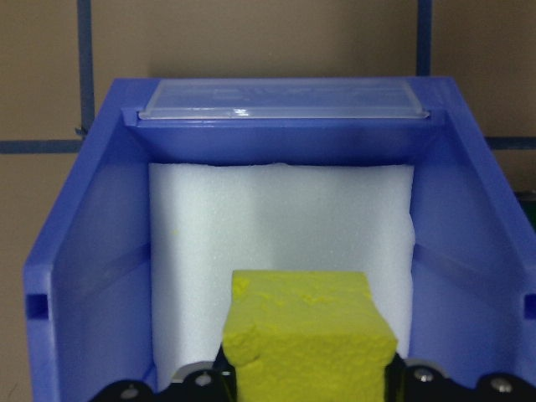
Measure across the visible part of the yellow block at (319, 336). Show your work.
Actual size ≈ 5.7 cm
Opposite edges: (224, 336), (394, 336)
Apparent size = 394 - 224 = 170 px
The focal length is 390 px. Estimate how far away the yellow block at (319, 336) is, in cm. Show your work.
Depth = focal length × actual size / apparent size = 390 × 5.7 / 170 = 13.1 cm
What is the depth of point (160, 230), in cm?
25.6
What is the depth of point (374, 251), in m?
0.256
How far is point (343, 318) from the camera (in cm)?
14.3
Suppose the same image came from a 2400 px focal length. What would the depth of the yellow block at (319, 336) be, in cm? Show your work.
Depth = focal length × actual size / apparent size = 2400 × 5.7 / 170 = 80.5 cm
